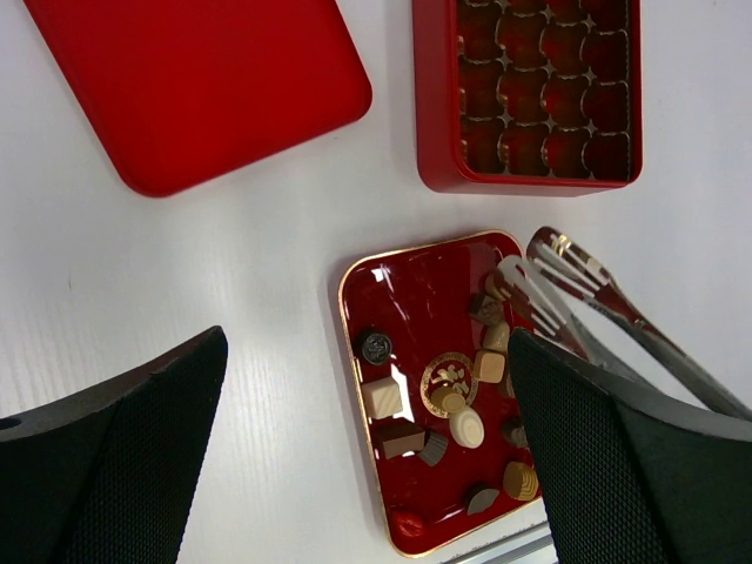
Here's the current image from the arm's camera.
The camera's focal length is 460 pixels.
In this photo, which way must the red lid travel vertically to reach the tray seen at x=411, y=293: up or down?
down
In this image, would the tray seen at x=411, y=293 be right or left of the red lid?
right
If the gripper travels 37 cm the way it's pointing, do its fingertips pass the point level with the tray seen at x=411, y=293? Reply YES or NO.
YES
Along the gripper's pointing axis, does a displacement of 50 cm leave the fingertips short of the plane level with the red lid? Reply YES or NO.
NO
